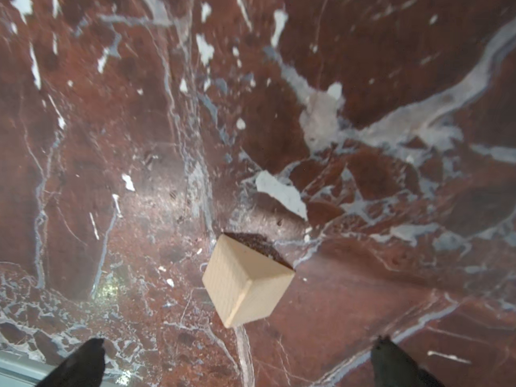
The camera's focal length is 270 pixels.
**Question:** How much jaw opening does the pale wooden cube require? Give it in cm. Leave out the unit.
**Answer:** 3.8

**Question:** What's the depth of the pale wooden cube in this frame? Give it in cm. Leave out the unit.
**Answer:** 11.2

